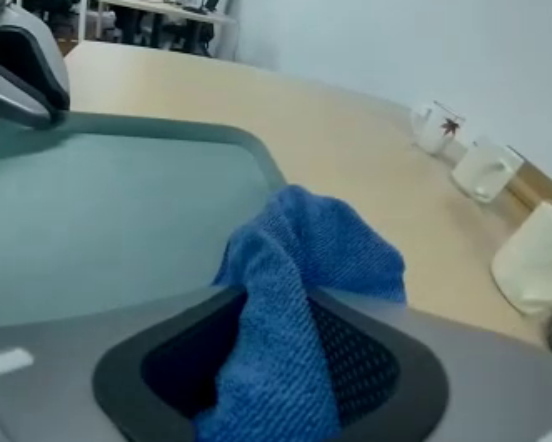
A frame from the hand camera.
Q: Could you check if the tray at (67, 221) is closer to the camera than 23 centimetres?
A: yes
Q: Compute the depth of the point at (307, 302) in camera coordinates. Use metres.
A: 0.096 metres or so.
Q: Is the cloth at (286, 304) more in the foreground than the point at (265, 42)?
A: yes
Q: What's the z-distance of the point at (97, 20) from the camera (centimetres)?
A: About 211.8 centimetres.
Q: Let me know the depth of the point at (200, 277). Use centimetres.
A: I'd say 13.6 centimetres.
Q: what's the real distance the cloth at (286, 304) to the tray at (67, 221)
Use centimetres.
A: roughly 13.0 centimetres
